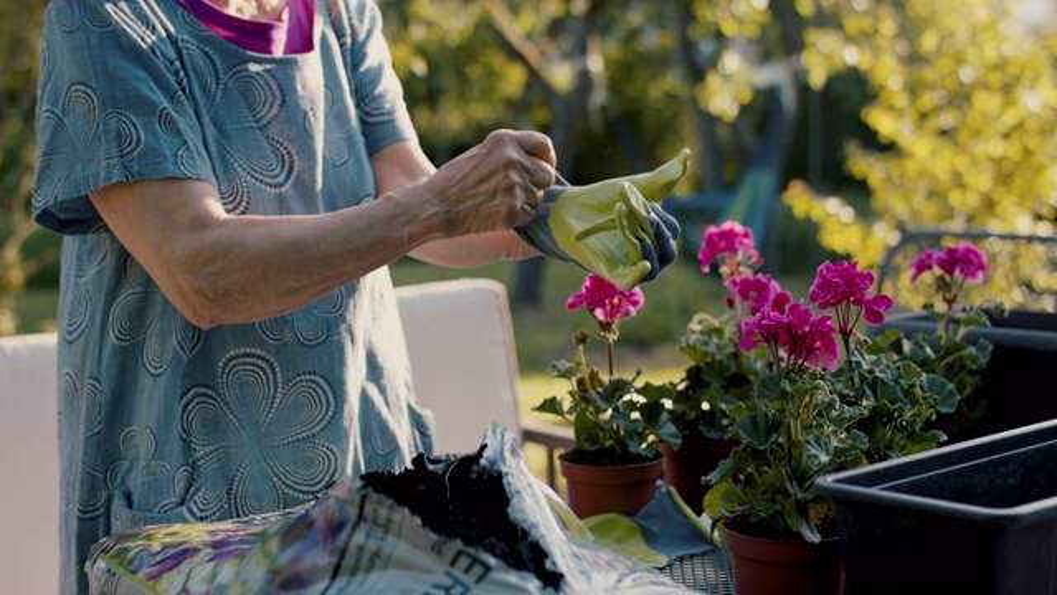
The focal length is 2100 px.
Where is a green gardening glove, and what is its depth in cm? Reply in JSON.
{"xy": [611, 223], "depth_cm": 221.8}
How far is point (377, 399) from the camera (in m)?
2.568
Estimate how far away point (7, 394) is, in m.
3.094
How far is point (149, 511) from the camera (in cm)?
241.5
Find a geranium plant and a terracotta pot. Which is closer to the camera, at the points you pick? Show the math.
Geranium plant: at (821, 407), depth ≈ 224.5 cm
Terracotta pot: at (610, 486), depth ≈ 262.1 cm
Comparison: 224.5 < 262.1
Answer: geranium plant
